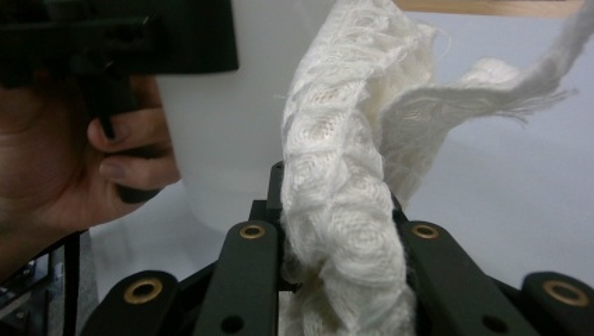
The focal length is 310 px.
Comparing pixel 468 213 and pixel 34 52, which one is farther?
pixel 468 213

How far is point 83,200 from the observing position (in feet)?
0.588

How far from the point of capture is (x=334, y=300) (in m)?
0.067

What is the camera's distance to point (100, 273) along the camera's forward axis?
24.2cm

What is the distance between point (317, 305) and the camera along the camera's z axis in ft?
0.243

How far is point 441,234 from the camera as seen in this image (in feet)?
0.243

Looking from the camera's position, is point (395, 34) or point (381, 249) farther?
point (395, 34)

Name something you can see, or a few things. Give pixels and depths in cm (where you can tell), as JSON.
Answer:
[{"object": "cloth", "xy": [343, 203], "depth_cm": 6.7}, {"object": "cup", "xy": [224, 119]}]

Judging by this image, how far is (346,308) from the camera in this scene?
0.215 feet

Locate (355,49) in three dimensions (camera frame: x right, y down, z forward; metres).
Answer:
(0.017, -0.034, 0.087)

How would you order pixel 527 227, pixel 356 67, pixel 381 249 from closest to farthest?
pixel 381 249
pixel 356 67
pixel 527 227

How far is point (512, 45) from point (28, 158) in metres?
0.405

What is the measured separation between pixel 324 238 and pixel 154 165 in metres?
0.131

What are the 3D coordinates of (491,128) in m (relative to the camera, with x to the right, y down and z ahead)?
(0.150, -0.031, 0.232)

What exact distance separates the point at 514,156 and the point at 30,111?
27.9 centimetres

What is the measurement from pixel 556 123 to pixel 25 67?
29.6cm

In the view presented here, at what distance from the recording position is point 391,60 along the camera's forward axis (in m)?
0.088

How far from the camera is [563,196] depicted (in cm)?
17.6
